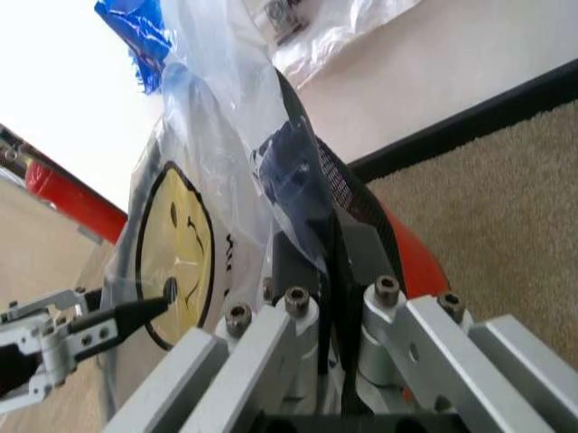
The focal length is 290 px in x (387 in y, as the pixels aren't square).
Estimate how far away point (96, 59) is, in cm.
49.7
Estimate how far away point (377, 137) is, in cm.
50.0
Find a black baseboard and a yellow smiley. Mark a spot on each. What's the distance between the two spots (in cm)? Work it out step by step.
Black baseboard: pixel (554, 87), depth ≈ 38.7 cm
Yellow smiley: pixel (175, 244), depth ≈ 22.9 cm
Difference across the image ≈ 46.8 cm
Depth difference = 38.7 - 22.9 = 15.8 cm
Straight-line distance = √(difference across the image² + depth difference²) = √(46.8² + 15.8²) = 49.4 cm
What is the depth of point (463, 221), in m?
0.431
